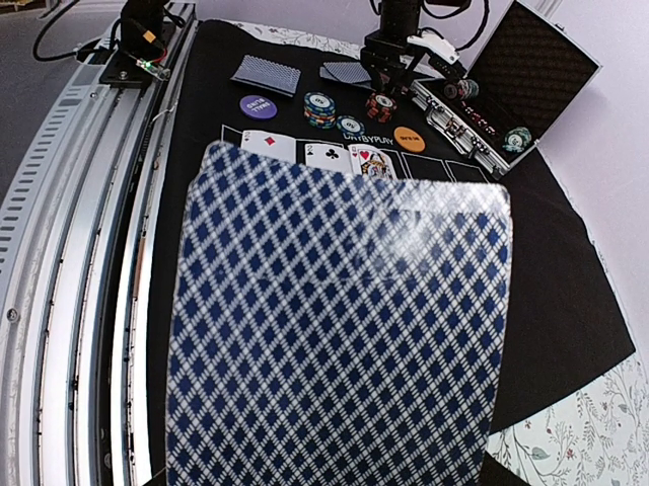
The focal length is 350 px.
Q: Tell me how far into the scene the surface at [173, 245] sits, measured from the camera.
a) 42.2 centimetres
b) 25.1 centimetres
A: b) 25.1 centimetres
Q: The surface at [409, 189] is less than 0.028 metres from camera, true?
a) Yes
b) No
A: b) No
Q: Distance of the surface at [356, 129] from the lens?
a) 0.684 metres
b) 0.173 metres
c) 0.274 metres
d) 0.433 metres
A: d) 0.433 metres
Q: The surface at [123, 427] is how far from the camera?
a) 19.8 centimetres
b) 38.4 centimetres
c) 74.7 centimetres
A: a) 19.8 centimetres
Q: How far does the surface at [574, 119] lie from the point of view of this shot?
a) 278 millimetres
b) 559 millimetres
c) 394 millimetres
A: b) 559 millimetres
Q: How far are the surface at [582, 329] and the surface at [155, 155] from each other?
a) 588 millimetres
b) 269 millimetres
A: a) 588 millimetres
